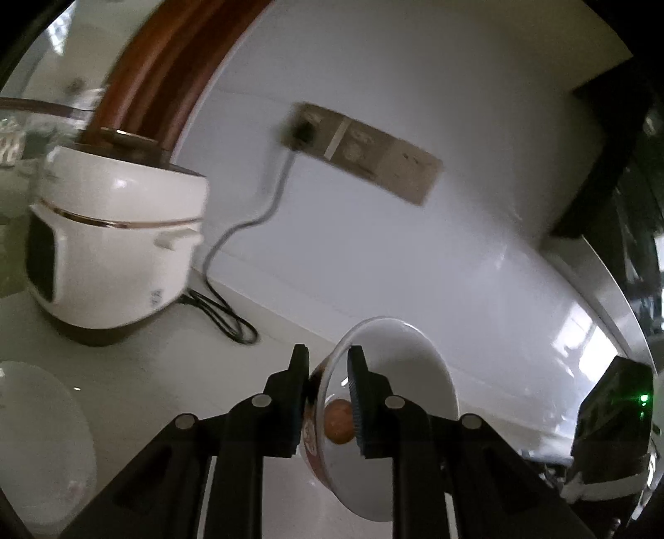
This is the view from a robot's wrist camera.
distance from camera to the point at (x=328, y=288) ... 41.1 centimeters
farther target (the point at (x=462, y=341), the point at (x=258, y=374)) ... the point at (x=462, y=341)
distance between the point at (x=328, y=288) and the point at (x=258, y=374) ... 17.2 centimeters
